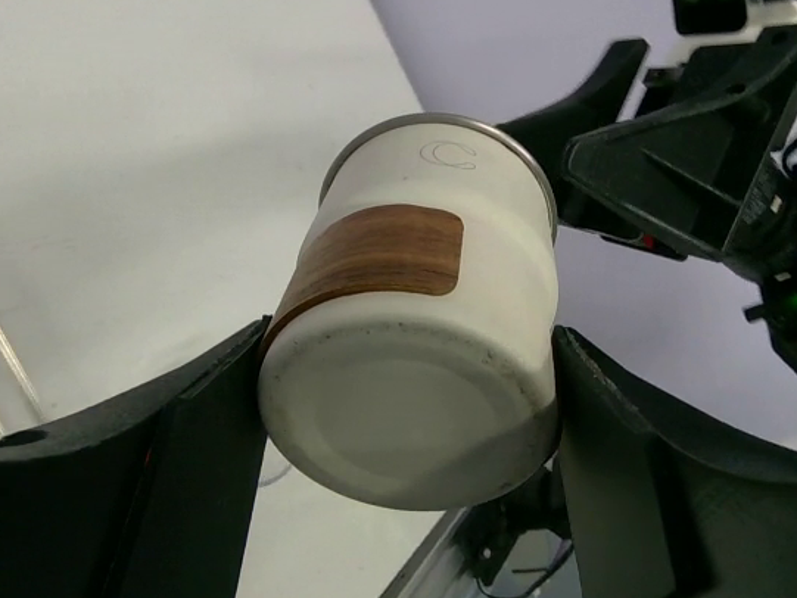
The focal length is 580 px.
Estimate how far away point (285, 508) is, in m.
0.475
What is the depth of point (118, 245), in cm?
44.3
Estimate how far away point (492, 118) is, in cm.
85.9
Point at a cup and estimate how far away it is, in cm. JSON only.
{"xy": [405, 392], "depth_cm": 11.0}
